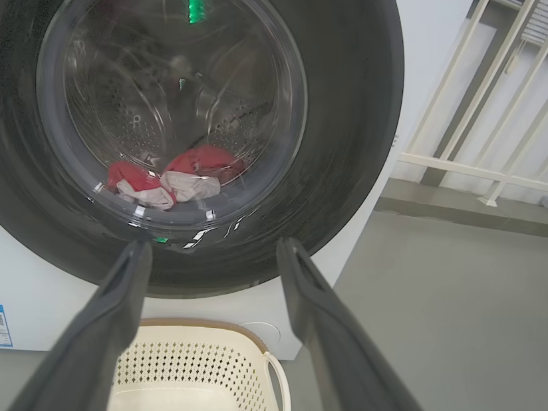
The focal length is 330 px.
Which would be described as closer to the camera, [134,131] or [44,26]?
[44,26]

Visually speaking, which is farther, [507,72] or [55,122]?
[507,72]

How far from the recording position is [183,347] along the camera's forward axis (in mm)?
536

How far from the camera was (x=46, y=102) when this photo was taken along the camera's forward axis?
0.34 m

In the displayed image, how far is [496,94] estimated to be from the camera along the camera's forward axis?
1590 millimetres

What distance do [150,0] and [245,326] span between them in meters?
0.51

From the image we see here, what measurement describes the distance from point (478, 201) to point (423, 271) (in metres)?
0.85

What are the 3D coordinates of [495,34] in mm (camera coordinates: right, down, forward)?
(926, -719, 1474)

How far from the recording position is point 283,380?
0.46 m

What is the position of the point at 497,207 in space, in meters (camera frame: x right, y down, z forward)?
(1.126, 0.011, 1.787)

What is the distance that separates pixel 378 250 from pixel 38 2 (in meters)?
1.18

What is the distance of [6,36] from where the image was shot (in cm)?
27.1

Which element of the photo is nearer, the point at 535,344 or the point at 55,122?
the point at 55,122

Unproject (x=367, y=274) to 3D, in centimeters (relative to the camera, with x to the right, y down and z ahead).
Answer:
(29.2, 22.2, 107.0)

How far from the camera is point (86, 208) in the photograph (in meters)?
0.39

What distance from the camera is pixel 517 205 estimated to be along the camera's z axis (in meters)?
1.87

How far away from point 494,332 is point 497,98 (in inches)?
43.62

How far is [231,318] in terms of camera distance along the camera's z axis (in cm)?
55.5

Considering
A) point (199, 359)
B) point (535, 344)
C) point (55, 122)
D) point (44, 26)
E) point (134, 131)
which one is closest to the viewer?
point (44, 26)

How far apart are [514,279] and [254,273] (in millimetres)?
1276

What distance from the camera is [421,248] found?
1.33 m

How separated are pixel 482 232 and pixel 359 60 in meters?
1.60

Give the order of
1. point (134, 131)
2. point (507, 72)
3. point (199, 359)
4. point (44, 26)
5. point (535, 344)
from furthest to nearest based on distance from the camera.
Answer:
point (507, 72) → point (535, 344) → point (199, 359) → point (134, 131) → point (44, 26)
